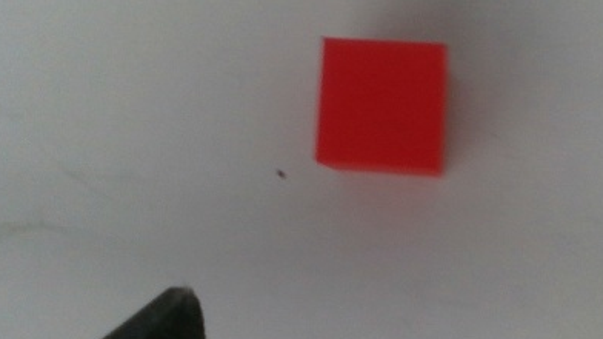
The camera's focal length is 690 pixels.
Query: What would you say the width of the red cube is? Tell me briefly.
Result: 2.0 inches or so.
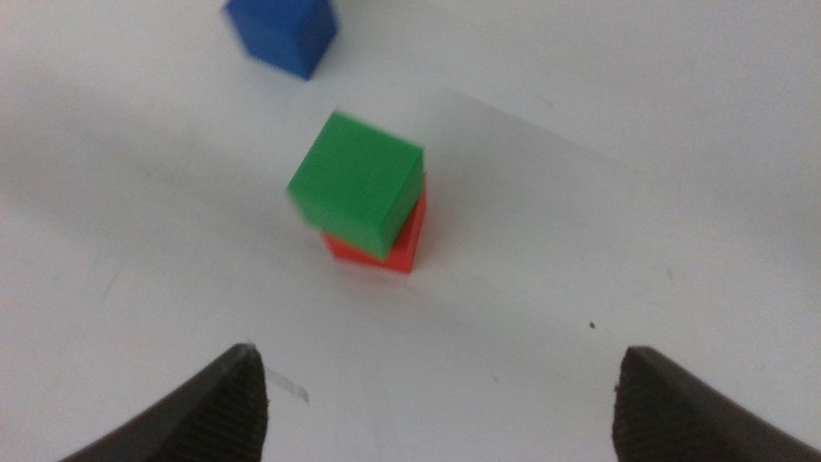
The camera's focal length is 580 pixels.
Query: What would you say the width of the green cube is? Tell me briefly.
Result: 2.6 inches or so.
